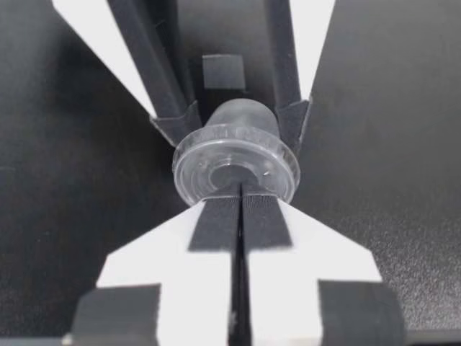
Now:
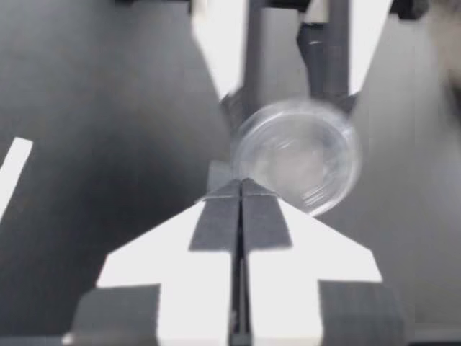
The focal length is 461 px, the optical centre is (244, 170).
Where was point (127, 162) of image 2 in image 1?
[91, 84]
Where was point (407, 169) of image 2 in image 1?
out of view
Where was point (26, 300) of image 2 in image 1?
[12, 284]
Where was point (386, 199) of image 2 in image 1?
[441, 38]
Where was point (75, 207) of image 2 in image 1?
[40, 159]
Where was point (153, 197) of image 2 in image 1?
[134, 121]
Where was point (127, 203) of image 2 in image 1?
[103, 137]
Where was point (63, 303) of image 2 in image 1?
[54, 277]
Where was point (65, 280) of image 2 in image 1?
[50, 251]
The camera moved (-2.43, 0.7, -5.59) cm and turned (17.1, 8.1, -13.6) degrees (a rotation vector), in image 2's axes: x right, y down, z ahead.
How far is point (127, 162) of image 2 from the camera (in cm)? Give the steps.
In image 1: (91, 84)
Lens distortion: small
With the camera's turn undone = (91, 84) rotated by (-17.1, -8.1, 13.6) degrees = (29, 178)
Shift in x = 29 - 127 = -98 px
Pixels from centre = 29 - 244 = -215 px
Depth = (focal length * move right - pixels from centre * move ahead) / shift = (461 * (-2.43) - (-215) * (-5.59)) / (-98) = (-1120.23 - 1201.85) / (-98) = -2322.08 / (-98) = 23.7 cm
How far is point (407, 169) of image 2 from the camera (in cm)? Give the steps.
In image 1: out of view, so can't triangulate
Estimated depth: about 32.2 cm
